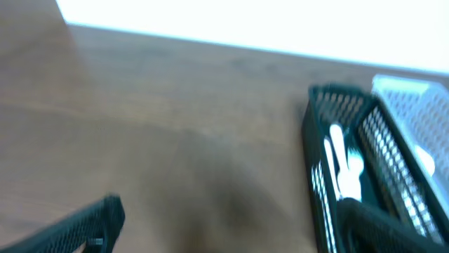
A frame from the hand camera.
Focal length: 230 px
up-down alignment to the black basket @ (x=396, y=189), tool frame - 145 millimeters down
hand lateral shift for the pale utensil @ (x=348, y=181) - 192 millimeters to the right
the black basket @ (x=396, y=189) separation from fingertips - 329 millimeters
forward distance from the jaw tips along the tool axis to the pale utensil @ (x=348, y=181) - 212 millimeters
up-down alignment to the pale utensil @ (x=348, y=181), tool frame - 162 millimeters down
